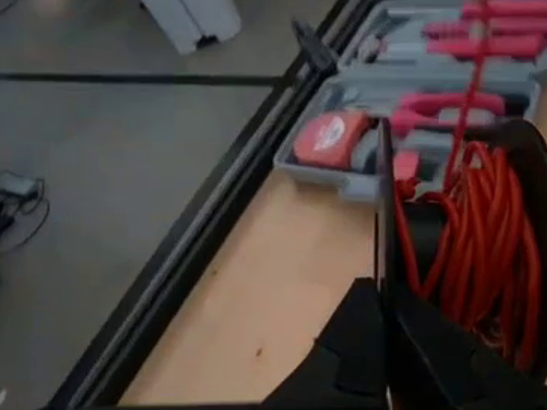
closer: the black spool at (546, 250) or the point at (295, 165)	The black spool at (546, 250).
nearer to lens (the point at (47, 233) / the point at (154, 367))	The point at (154, 367).
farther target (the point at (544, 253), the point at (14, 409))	The point at (14, 409).
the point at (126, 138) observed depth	227.2 centimetres.
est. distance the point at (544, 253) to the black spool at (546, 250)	0.1 centimetres.
